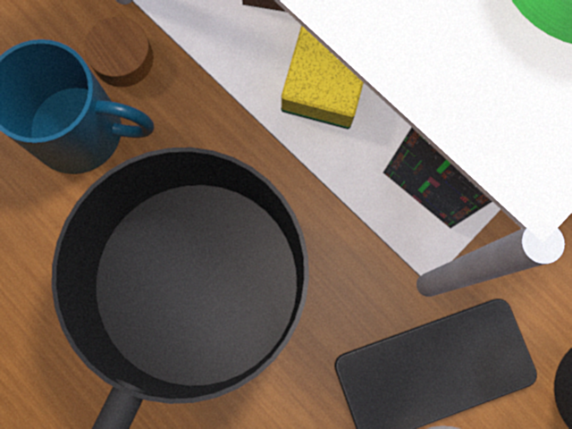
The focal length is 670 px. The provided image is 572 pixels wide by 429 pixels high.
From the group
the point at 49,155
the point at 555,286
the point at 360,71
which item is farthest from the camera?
the point at 555,286

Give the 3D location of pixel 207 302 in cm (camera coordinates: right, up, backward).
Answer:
(-6.2, -7.0, -52.8)

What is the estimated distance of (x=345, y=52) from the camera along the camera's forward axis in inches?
12.66

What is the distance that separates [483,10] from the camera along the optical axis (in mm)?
327

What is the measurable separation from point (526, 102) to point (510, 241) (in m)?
0.067

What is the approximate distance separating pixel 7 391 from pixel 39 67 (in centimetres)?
25.1

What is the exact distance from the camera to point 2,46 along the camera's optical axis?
570 millimetres

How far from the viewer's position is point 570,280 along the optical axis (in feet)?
1.771

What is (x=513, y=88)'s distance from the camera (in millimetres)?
320

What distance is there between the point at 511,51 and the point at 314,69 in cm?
22.5

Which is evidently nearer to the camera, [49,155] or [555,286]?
[49,155]

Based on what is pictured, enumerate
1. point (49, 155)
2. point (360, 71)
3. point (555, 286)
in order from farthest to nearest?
point (555, 286), point (49, 155), point (360, 71)

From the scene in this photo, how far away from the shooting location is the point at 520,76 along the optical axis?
321 millimetres

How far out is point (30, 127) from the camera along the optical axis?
1.807ft

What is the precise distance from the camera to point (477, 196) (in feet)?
1.459

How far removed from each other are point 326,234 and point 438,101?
240 millimetres

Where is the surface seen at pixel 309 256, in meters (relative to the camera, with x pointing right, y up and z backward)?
(0.019, -0.034, -0.540)

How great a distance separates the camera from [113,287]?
529 millimetres

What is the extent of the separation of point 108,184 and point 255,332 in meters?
0.162

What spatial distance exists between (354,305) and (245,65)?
0.719 feet

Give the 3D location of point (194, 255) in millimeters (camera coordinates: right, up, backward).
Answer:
(-73, -33, -535)
